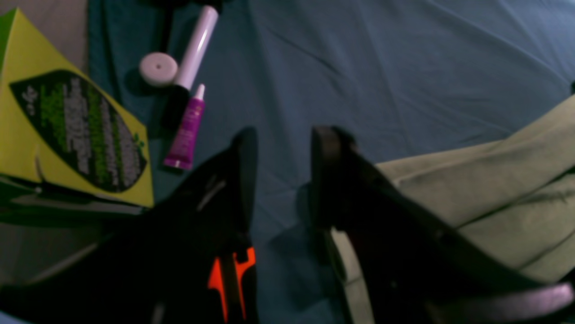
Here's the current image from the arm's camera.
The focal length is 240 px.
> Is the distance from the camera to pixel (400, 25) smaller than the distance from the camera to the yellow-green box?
nope
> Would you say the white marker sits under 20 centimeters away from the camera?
nope
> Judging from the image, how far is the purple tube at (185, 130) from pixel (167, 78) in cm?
5.9
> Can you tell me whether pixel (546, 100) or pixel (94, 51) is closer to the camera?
pixel (94, 51)
